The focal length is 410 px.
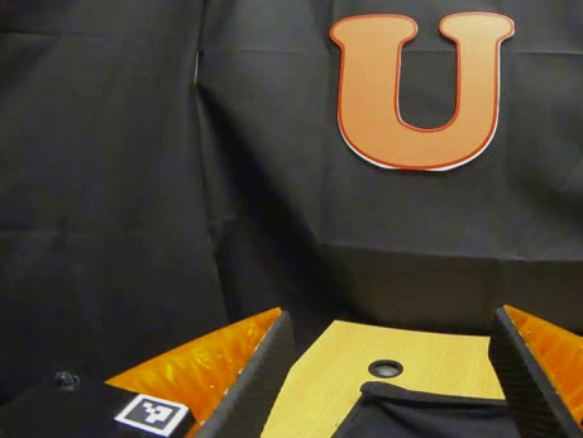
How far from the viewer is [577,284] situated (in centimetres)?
49.3

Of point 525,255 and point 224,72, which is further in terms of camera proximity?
point 224,72

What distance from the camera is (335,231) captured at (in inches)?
25.07

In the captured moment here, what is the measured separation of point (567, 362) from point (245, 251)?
689 millimetres

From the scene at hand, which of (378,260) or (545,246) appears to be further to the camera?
(378,260)

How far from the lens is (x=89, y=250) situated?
2.118 feet

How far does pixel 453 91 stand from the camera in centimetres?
49.9

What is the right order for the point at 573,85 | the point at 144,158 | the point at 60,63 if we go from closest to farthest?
the point at 573,85
the point at 60,63
the point at 144,158

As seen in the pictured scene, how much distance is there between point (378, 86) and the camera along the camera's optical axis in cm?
53.9

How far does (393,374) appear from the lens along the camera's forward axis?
588mm

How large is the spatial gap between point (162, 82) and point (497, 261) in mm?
652

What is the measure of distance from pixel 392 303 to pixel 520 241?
0.236 meters

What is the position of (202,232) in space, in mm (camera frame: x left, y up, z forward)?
(175, -33, 786)

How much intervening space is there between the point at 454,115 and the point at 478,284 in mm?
291

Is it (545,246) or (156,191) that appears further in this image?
(156,191)

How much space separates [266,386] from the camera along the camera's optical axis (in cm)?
11.7

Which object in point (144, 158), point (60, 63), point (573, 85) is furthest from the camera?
point (144, 158)

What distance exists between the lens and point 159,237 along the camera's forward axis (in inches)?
28.81

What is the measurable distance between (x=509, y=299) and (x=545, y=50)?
428mm

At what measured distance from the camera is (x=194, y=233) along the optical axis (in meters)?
0.777

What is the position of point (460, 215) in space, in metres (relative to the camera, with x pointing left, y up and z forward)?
(-0.240, 0.001, 0.542)

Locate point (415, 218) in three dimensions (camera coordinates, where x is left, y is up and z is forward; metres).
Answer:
(-0.180, -0.001, 0.573)

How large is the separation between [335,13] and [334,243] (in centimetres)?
41.2
